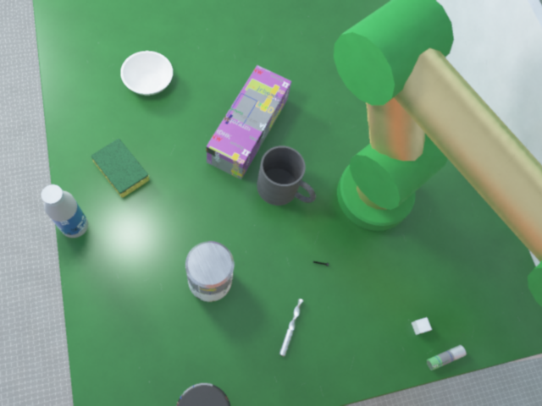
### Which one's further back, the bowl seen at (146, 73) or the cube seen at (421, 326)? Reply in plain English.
My answer is the bowl.

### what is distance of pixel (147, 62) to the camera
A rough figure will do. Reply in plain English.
1033 mm or so.

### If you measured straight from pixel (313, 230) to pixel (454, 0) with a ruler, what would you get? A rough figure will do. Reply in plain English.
I get 559 mm.

